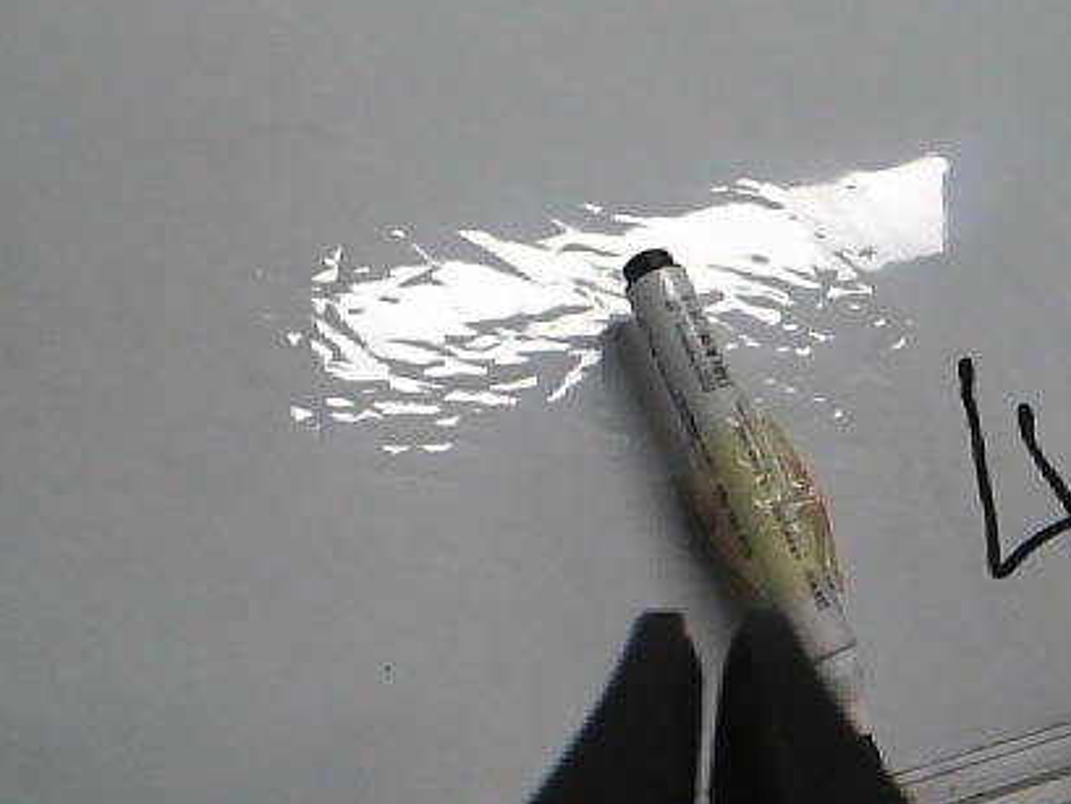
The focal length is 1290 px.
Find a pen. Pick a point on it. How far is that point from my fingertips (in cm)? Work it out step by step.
Where the fingertips would meet: pixel (706, 705), depth ≈ 11.6 cm
Pen: pixel (758, 501), depth ≈ 28.9 cm
Forward = object depth − fingertip depth = 28.9 − 11.6 = 17.3 cm
Right of the fingertips ≈ 1.1 cm
Down from the fingertips ≈ 0.4 cm
Total distance = √(forward² + right² + down²) = √(17.3² + 1.1² + 0.4²) = 17.3 cm
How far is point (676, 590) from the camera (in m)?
0.30
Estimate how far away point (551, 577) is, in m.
0.30
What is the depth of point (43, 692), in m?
0.27
